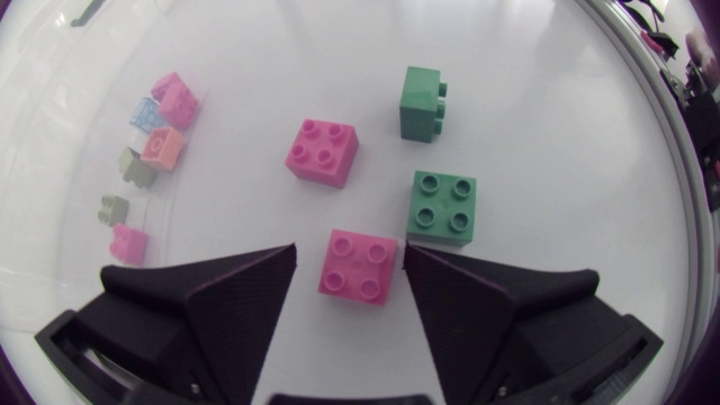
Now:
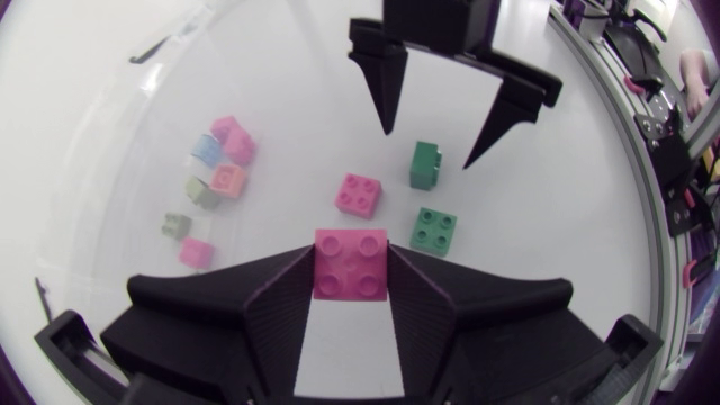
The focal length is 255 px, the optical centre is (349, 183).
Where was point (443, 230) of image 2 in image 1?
[459, 202]
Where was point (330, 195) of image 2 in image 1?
[281, 154]
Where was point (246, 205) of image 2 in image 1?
[182, 178]
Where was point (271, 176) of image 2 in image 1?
[213, 137]
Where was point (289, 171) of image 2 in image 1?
[234, 129]
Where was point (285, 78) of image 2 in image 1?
[243, 29]
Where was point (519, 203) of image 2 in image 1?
[554, 161]
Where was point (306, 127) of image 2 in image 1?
[260, 75]
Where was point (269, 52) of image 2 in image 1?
[231, 9]
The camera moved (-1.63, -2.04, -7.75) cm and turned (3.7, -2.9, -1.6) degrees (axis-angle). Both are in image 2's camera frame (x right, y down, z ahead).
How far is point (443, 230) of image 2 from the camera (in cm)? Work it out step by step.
Match in image 1: (459, 202)
Lens distortion: too large to triangulate
Estimated depth ~ 18.8 cm
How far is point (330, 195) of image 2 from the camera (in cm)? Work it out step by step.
Match in image 1: (281, 154)
Lens distortion: small
Without the rotation = (281, 154) rotated by (-3.7, 2.9, 1.6) degrees = (296, 169)
Disparity in x = 296 - 330 = -34 px
Pixels from centre = 296 - 349 = -53 px
Depth = (focal length * move right - pixels from centre * move ahead) / disparity = (255 * (-1.63) - (-53) * (-7.75)) / (-34) = (-415.65 - 410.75) / (-34) = -826.4 / (-34) = 24.3 cm
